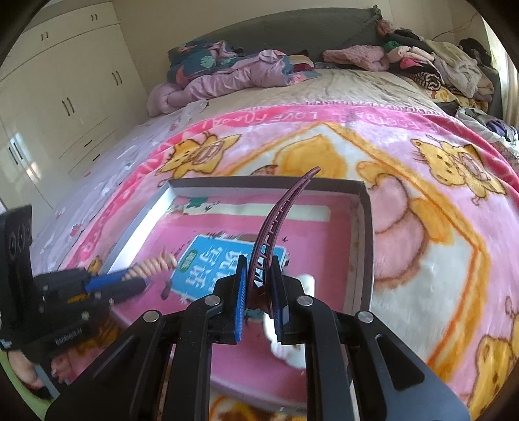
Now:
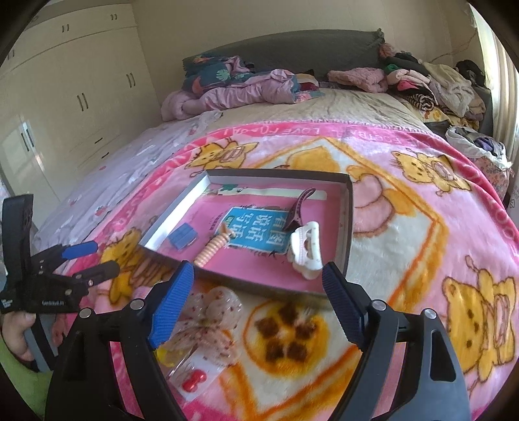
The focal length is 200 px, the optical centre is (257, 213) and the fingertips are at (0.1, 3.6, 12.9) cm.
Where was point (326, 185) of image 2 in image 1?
[329, 197]
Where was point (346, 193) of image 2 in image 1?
[359, 209]
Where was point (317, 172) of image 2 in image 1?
[315, 180]
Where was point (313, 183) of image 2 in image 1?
[309, 194]
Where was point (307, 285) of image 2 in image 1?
[292, 385]
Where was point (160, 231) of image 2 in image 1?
[117, 265]
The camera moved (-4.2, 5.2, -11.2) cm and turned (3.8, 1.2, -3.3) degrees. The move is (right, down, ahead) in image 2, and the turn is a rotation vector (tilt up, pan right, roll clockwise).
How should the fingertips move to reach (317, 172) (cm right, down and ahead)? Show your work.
In image 1: (315, 180)
Lens distortion: small
Corrected for the turn = (315, 180) rotated by (-3.8, -1.2, 3.3) degrees = (311, 197)
Disparity in y = 197 − 172 = 25 px
Pixels from centre = 197 − 213 = -16 px
Depth = (focal length × move down − pixels from centre × move ahead) / disparity = (200 × 5.2 − (-16) × (-11.2)) / 25 = (1040 − 179.2) / 25 = 860.8 / 25 = 34.4 cm
Right of the camera ≈ 10.9 cm
Down from the camera ≈ -7.3 cm
From the fingertips = (right, down, depth) − fingertips = (10.9, -7.3, 34.4) − (0.1, 3.6, 12.9) = (10.8, -10.9, 21.5) cm
Would closing now pinch that exact spot? no
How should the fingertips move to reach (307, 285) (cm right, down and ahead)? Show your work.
In image 1: (292, 385)
Lens distortion: too large to triangulate
Depth by eye ≈ 22.3 cm
Right of the camera ≈ 6.1 cm
Down from the camera ≈ 8.7 cm
From the fingertips = (right, down, depth) − fingertips = (6.1, 8.7, 22.3) − (0.1, 3.6, 12.9) = (6.0, 5.1, 9.4) cm
Would closing now pinch that exact spot? no
